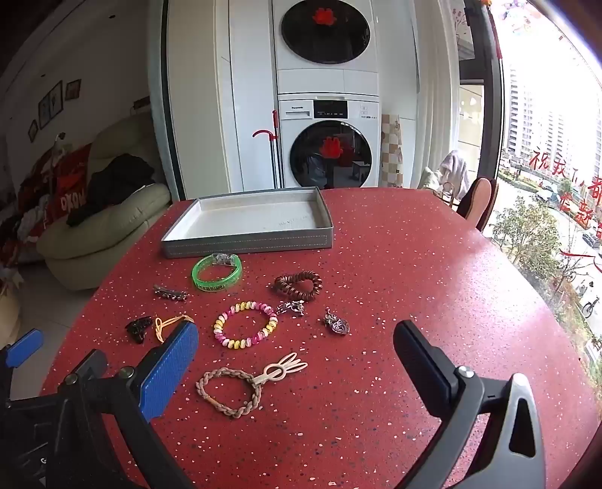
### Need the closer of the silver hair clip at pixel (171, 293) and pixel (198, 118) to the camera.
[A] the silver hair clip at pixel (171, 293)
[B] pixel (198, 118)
A

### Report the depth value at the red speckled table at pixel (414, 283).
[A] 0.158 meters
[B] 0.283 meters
B

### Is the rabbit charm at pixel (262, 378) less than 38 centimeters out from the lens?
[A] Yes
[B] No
A

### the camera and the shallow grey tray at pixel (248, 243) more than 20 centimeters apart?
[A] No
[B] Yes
B

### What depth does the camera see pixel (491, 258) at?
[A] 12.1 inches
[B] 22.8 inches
A

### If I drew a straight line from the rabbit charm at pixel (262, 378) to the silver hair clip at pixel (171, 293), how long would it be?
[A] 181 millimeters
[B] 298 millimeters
A

